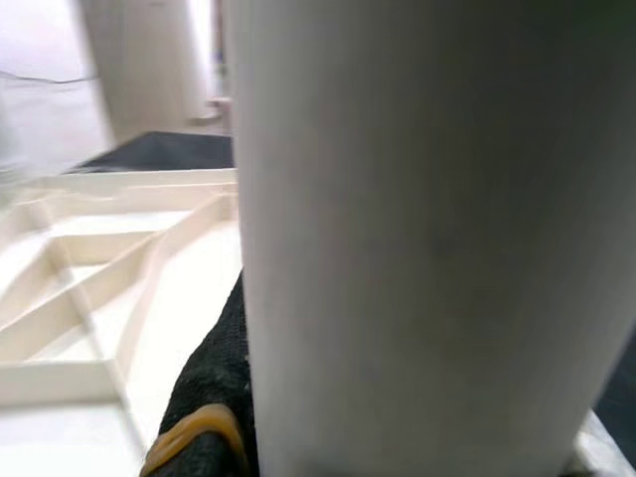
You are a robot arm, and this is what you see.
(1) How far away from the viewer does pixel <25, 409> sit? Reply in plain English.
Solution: From the viewpoint of this photo, pixel <25, 409> is 213mm away.
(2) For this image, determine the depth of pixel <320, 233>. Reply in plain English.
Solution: From the viewpoint of this photo, pixel <320, 233> is 54mm away.
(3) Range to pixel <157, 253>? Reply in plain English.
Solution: The camera sees pixel <157, 253> at a depth of 331mm.
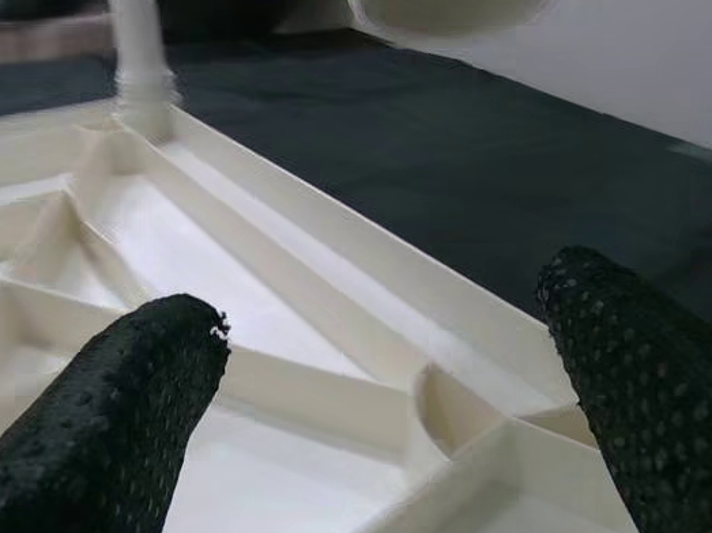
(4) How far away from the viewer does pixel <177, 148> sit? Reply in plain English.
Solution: From the viewpoint of this photo, pixel <177, 148> is 454mm away.
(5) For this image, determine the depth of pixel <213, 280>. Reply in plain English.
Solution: From the viewpoint of this photo, pixel <213, 280> is 305mm away.
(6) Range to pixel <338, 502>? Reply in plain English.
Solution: The camera sees pixel <338, 502> at a depth of 195mm.
